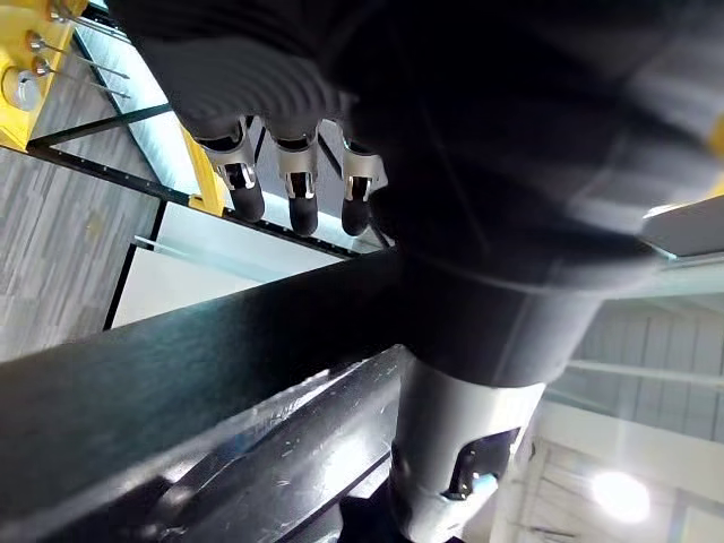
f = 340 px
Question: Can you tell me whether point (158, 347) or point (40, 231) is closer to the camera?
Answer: point (158, 347)

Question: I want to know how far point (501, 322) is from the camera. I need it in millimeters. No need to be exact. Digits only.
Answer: 62

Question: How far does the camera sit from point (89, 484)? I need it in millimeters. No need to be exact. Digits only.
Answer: 63

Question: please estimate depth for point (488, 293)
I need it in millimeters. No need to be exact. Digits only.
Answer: 60

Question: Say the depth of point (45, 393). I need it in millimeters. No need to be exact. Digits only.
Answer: 72

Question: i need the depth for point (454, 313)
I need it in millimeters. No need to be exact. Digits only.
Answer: 64

